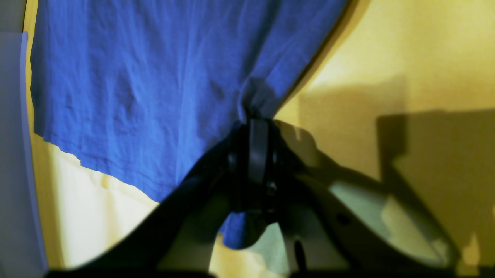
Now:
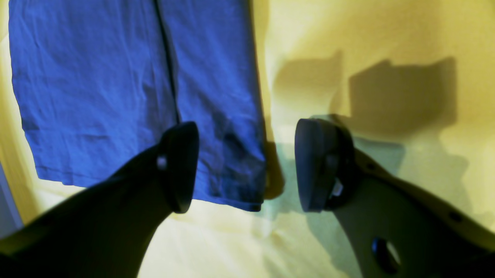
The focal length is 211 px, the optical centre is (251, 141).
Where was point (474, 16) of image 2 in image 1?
out of view
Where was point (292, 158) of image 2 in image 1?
hidden
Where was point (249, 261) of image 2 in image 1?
out of view
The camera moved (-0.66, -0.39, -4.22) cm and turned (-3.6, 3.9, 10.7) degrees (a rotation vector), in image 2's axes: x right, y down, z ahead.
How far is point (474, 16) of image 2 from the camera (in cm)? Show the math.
Same point in image 1: out of view, so can't triangulate
Estimated depth: about 9.3 cm
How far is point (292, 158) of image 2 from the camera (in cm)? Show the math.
Same point in image 1: hidden, so can't triangulate
Estimated depth: about 15.3 cm
